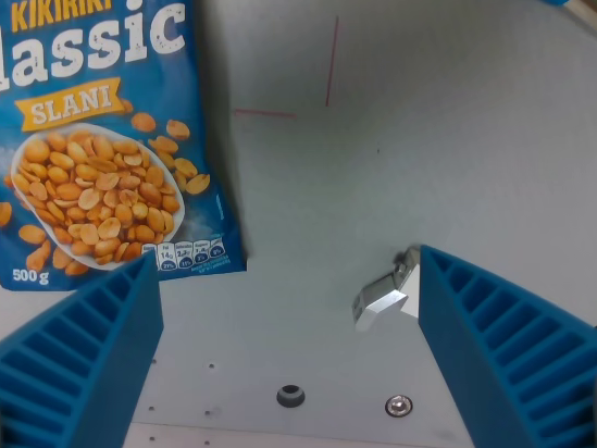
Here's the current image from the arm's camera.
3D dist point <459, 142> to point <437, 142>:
0.012 metres
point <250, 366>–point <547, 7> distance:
0.266 metres
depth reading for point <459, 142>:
0.361 metres
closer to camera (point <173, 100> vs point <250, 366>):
point <173, 100>
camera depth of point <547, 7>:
0.334 metres
